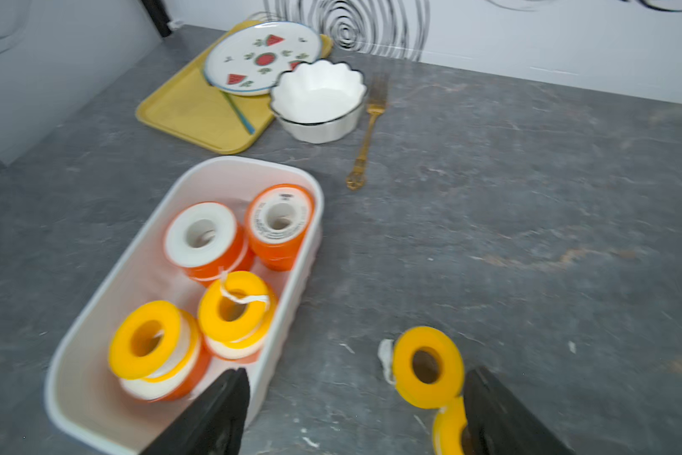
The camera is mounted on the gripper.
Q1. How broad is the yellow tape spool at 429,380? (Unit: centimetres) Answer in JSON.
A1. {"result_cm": 5.9}

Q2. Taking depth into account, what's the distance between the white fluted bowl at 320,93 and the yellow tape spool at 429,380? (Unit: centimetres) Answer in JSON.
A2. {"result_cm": 40.1}

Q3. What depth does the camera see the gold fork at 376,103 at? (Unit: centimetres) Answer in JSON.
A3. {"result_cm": 44.5}

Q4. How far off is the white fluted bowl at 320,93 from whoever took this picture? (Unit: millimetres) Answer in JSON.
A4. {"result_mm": 456}

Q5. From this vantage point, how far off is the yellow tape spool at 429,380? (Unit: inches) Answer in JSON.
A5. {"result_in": 9.9}

